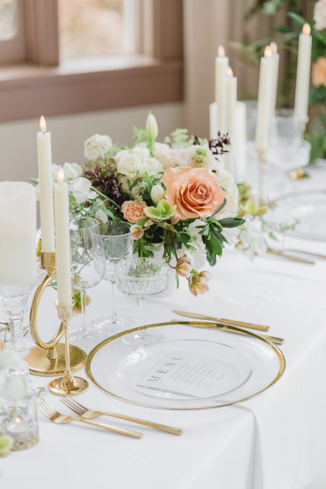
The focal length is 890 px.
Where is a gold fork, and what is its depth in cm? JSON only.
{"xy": [98, 413], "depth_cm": 134.8}
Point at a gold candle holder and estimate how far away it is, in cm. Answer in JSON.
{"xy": [52, 348], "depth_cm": 151.4}
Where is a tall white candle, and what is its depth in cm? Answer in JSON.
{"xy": [63, 240], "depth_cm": 129.1}
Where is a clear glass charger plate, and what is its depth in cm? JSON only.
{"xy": [186, 367], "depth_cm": 147.2}
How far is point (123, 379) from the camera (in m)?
1.440
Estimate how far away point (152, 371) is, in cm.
145.8
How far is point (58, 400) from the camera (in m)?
1.400
